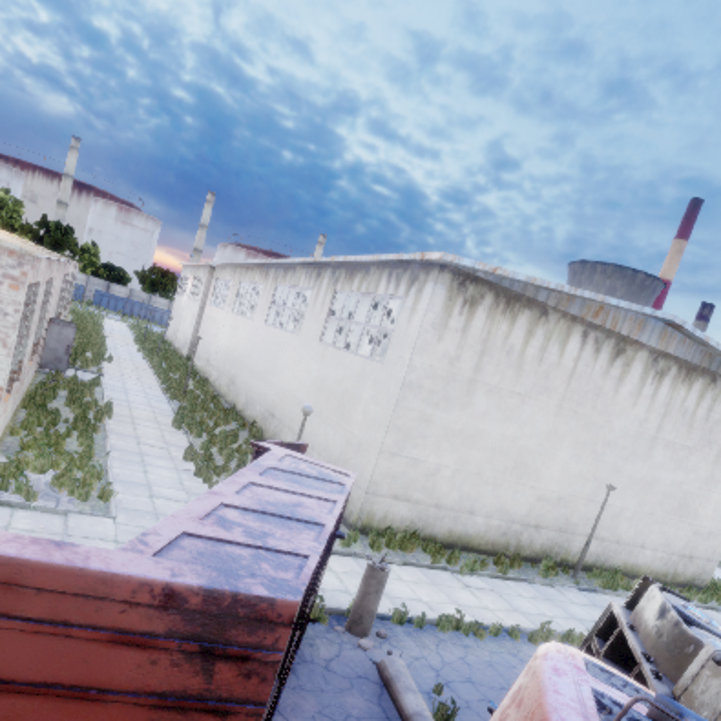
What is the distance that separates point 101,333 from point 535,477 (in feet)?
128

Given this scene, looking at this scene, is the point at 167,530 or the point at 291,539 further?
the point at 291,539

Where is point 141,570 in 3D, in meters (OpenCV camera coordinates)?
(-1.61, 1.55, 4.00)

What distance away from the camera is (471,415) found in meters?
17.7

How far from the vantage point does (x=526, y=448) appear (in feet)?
61.4

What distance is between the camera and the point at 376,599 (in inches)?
414

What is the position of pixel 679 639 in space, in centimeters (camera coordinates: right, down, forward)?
(435, 384, 790)

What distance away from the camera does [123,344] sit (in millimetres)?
45930

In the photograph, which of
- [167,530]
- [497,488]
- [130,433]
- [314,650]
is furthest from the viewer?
[130,433]

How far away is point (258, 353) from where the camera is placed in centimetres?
2970

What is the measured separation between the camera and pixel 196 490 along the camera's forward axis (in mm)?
15975

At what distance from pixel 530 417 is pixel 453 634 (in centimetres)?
837

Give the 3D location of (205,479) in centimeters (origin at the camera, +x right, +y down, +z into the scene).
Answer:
(-468, 359, 1687)

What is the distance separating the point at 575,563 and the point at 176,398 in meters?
19.7

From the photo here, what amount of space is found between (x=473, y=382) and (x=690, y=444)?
9.82 metres

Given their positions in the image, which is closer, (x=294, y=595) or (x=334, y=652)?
(x=294, y=595)

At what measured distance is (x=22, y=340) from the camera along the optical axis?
15.7m

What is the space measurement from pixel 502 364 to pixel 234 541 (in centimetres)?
1385

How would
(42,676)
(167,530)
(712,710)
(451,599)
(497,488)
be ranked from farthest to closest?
(497,488)
(451,599)
(712,710)
(167,530)
(42,676)

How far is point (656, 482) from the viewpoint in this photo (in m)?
21.4

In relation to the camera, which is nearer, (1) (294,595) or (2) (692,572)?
(1) (294,595)

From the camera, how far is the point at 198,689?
418cm

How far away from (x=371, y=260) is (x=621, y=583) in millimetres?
13888
